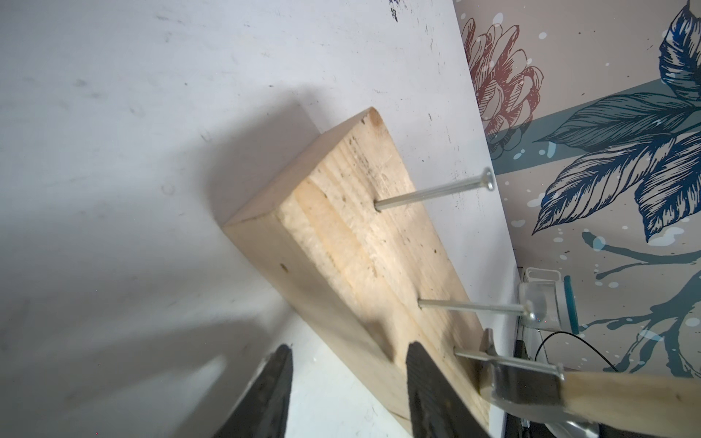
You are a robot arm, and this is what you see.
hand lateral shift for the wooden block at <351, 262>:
0.001 metres right
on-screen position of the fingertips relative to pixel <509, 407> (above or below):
above
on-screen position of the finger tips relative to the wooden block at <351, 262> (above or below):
below
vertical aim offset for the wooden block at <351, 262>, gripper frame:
0.033 metres up
